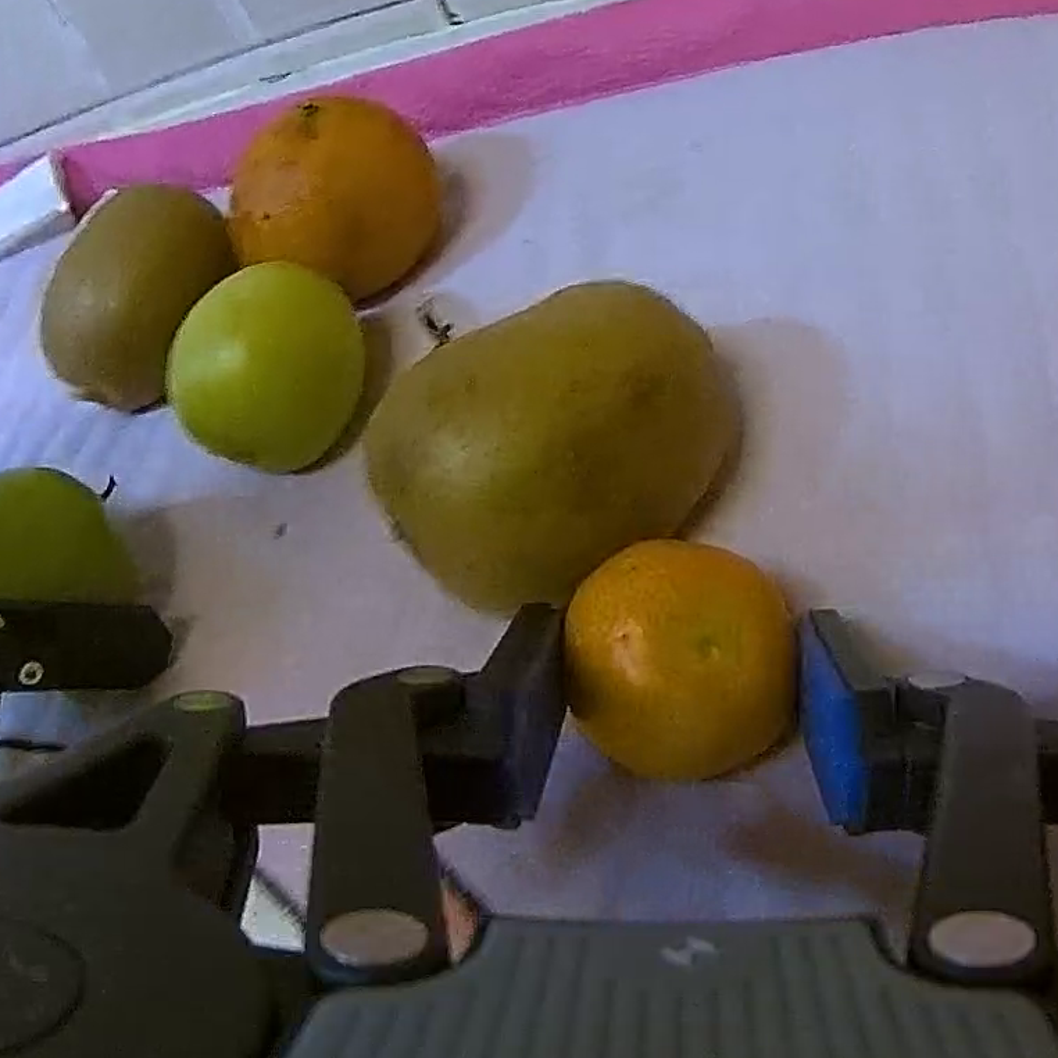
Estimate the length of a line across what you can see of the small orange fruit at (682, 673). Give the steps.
True size: about 3.4 cm
Edges: (682, 540), (682, 782)
Apparent size = 782 - 540 = 242 px
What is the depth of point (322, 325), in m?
0.227
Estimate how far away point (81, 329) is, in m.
0.247
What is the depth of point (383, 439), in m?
0.180
